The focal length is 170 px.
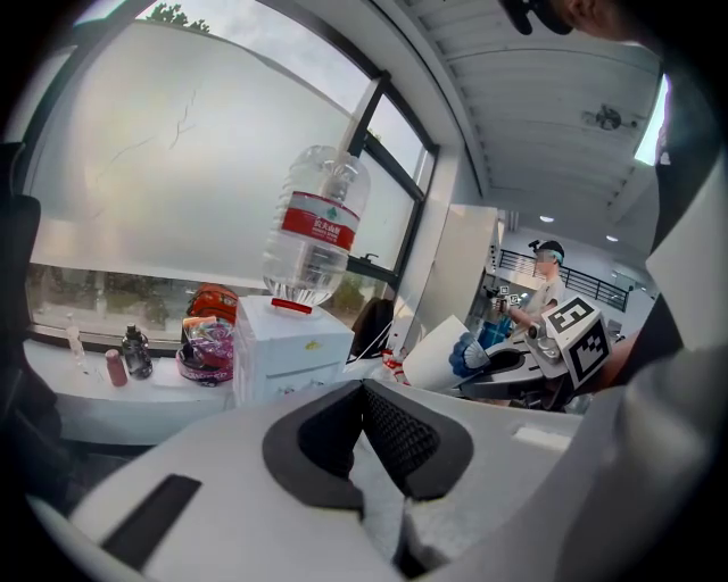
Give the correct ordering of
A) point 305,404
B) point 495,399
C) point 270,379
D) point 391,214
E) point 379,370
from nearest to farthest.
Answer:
point 305,404, point 495,399, point 270,379, point 379,370, point 391,214

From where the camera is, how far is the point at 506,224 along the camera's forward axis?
513.0 centimetres

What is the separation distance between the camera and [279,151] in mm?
689

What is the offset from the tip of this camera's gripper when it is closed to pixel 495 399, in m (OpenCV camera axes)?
(0.155, 0.081, 0.051)

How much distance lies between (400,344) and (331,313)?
2.291ft

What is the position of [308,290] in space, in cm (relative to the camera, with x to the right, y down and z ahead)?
(-14.2, -0.2, 43.8)

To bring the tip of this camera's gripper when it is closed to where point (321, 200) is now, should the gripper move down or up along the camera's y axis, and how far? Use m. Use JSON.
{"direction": "up", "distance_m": 0.270}

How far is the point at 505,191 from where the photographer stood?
2012 mm

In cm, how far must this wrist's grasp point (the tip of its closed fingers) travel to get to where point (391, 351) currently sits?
140.8

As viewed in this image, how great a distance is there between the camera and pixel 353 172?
0.41 metres

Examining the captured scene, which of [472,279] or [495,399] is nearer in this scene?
[495,399]

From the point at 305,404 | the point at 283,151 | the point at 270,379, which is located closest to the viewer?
the point at 305,404

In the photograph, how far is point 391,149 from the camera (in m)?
1.19

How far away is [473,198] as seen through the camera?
74.22 inches

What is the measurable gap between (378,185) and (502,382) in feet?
4.43

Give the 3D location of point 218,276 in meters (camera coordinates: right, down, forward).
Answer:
(-0.707, -0.071, 0.699)

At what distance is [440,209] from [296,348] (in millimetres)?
1648

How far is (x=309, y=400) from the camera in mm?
72

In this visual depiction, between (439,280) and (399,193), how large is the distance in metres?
0.82

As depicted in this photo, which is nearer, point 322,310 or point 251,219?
point 322,310

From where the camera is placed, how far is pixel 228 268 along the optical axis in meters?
0.72

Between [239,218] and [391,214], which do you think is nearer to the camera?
[239,218]

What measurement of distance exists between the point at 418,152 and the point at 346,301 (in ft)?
5.47

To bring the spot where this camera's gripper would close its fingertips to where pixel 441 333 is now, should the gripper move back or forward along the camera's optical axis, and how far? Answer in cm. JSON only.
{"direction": "forward", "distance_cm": 8.4}

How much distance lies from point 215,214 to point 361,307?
4.203 ft

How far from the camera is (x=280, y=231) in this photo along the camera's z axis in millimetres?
388

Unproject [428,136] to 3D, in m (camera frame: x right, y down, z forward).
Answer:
(0.697, -1.660, 1.415)
